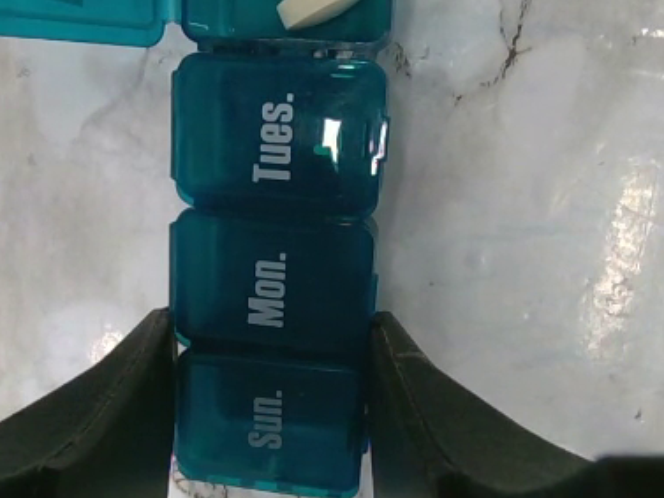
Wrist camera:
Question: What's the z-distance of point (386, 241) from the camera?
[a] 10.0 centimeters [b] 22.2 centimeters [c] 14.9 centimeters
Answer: c

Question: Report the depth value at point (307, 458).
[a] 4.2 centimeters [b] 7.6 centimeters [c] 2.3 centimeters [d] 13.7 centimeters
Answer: d

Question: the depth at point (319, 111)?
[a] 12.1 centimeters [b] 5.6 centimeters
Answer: a

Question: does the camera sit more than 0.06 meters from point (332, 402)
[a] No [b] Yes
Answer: b

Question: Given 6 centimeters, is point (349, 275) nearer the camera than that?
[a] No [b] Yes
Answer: a

